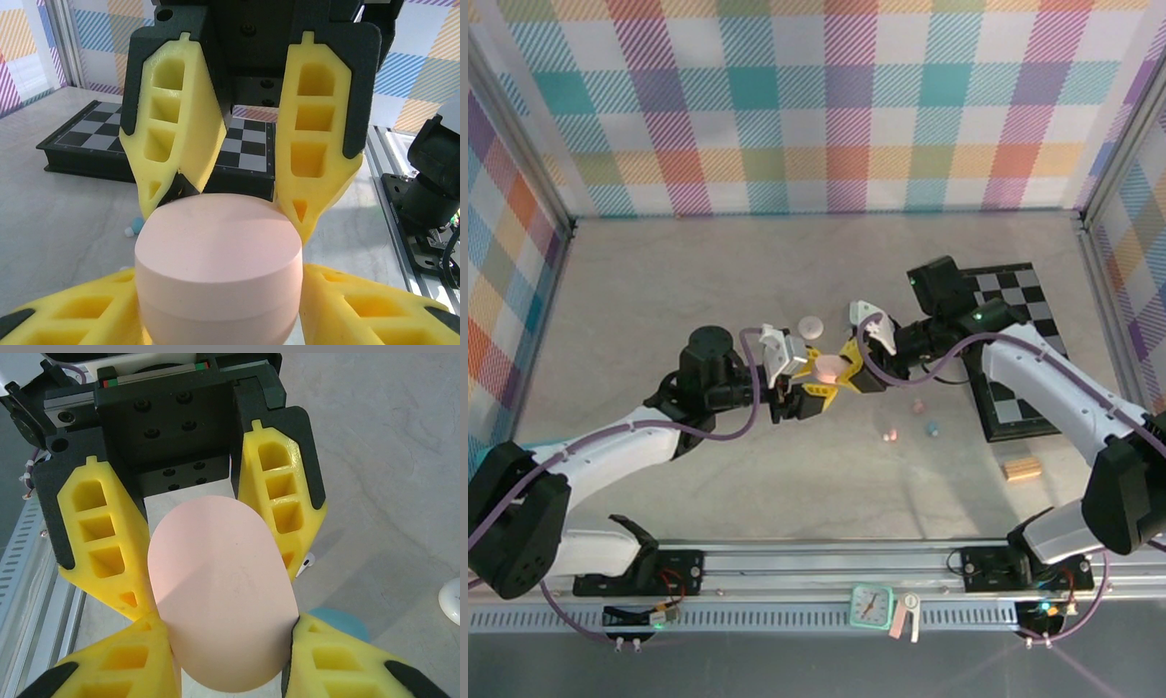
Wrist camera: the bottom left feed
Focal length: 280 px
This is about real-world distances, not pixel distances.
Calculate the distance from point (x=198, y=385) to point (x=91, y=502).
5.9 cm
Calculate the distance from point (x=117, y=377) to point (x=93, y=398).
1.3 cm
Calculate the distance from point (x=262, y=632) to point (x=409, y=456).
40.3 cm
